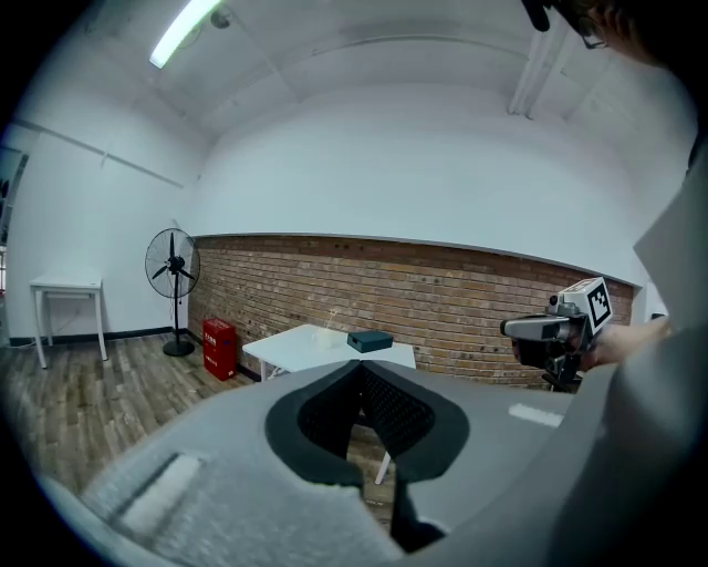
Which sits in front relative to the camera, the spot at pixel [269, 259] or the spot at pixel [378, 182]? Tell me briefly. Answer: It looks like the spot at pixel [378, 182] is nearer.
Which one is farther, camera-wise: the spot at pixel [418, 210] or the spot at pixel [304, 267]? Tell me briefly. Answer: The spot at pixel [304, 267] sits farther back.
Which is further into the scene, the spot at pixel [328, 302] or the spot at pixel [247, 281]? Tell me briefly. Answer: the spot at pixel [247, 281]
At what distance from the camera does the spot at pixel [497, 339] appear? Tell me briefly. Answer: I'd say 0.90 metres.
